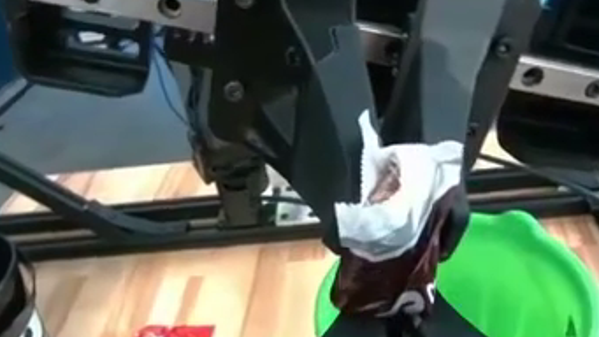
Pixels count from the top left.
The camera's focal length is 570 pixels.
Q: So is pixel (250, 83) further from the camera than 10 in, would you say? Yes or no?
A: no
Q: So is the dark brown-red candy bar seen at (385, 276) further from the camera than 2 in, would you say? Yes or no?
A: yes
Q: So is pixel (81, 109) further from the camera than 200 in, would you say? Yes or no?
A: no
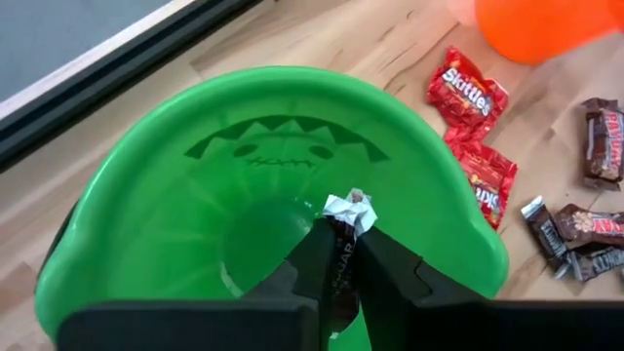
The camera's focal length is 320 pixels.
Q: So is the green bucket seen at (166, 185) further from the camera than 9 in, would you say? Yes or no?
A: no
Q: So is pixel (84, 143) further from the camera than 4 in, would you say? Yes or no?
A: yes
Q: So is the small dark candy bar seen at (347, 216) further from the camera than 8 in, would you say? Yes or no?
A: no
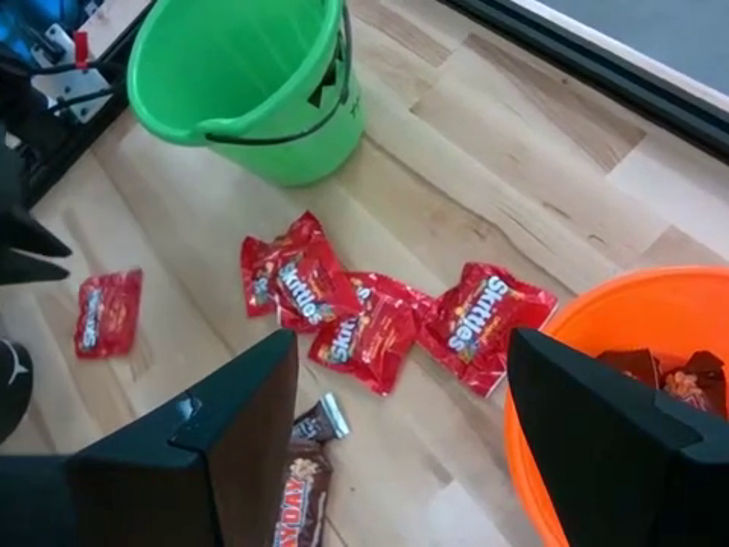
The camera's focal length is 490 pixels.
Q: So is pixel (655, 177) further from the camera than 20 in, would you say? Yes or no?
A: no
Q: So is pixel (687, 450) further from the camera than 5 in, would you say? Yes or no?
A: no
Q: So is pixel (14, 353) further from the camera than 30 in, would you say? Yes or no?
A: no
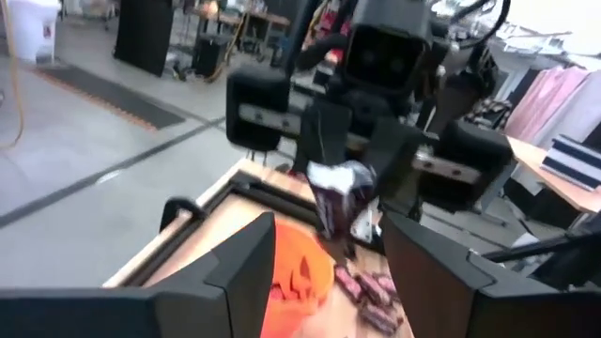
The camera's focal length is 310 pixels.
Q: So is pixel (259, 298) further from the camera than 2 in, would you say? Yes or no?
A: yes
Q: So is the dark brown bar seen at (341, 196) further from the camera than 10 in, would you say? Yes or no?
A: no
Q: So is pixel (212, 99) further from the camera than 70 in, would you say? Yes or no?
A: yes
